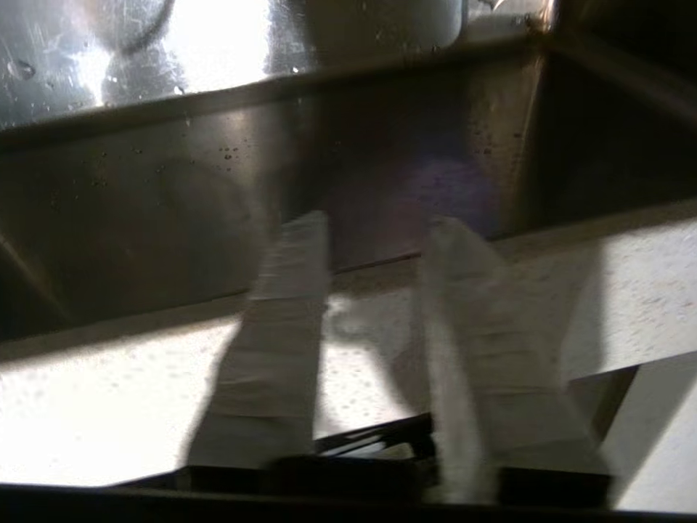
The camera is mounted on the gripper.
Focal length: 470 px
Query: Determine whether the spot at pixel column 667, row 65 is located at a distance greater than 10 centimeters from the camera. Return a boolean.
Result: true
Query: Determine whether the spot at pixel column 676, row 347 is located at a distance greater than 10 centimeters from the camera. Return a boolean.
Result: true
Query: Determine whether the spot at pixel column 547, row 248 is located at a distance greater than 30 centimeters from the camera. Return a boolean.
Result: false
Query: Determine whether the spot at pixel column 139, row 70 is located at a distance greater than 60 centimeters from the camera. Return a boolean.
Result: false
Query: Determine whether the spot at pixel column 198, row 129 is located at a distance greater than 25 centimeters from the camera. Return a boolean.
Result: true
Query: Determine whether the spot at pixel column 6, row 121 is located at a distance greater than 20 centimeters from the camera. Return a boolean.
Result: true
